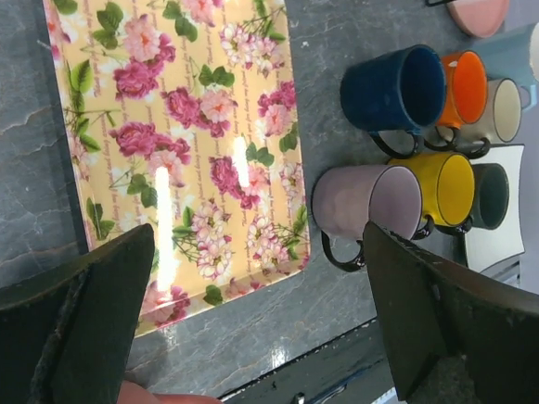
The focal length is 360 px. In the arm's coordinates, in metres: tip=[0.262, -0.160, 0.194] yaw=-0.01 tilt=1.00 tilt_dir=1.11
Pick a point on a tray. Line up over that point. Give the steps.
Tray: pixel (171, 54)
Spot straight below the gripper: (137, 202)
Offset right in the image: about 0.027 m
Offset up in the image: about 0.125 m
Image right, in the arm's axes = (cos(yaw), sin(yaw)) = (cos(-0.01), sin(-0.01)) = (1.000, -0.010)
Image up, in the arm's axes = (-sin(yaw), cos(yaw)) = (0.010, 1.000)
Move = offset right * image right + offset up * image up = 0.027 * (1.000, -0.010) + 0.125 * (0.010, 1.000) = (0.028, 0.125) m
New position = tip + move = (0.262, -0.160) + (0.028, 0.125) = (0.290, -0.035) m
Length of the move = sqrt(0.028^2 + 0.125^2) = 0.128 m
Lined up before moving (within 0.02 m)? 0.128 >= 0.02, so no
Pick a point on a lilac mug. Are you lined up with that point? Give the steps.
Lilac mug: pixel (352, 195)
Spot straight below the gripper: (137, 202)
Offset right in the image: about 0.195 m
Offset up in the image: about 0.002 m
Image right, in the arm's axes = (cos(yaw), sin(yaw)) = (cos(-0.01), sin(-0.01)) = (1.000, -0.010)
Image up, in the arm's axes = (-sin(yaw), cos(yaw)) = (0.010, 1.000)
Move = offset right * image right + offset up * image up = 0.195 * (1.000, -0.010) + 0.002 * (0.010, 1.000) = (0.195, 0.000) m
New position = tip + move = (0.262, -0.160) + (0.195, 0.000) = (0.457, -0.160) m
Length of the move = sqrt(0.195^2 + 0.000^2) = 0.195 m
Lined up (within 0.02 m)? 0.195 >= 0.02, so no
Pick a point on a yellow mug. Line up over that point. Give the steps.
Yellow mug: pixel (443, 172)
Spot straight below the gripper: (137, 202)
Offset right in the image: about 0.336 m
Offset up in the image: about 0.025 m
Image right, in the arm's axes = (cos(yaw), sin(yaw)) = (cos(-0.01), sin(-0.01)) = (1.000, -0.010)
Image up, in the arm's axes = (-sin(yaw), cos(yaw)) = (0.010, 1.000)
Move = offset right * image right + offset up * image up = 0.336 * (1.000, -0.010) + 0.025 * (0.010, 1.000) = (0.336, 0.022) m
New position = tip + move = (0.262, -0.160) + (0.336, 0.022) = (0.598, -0.138) m
Length of the move = sqrt(0.336^2 + 0.022^2) = 0.337 m
Lined up before moving (within 0.02 m)? 0.337 >= 0.02, so no
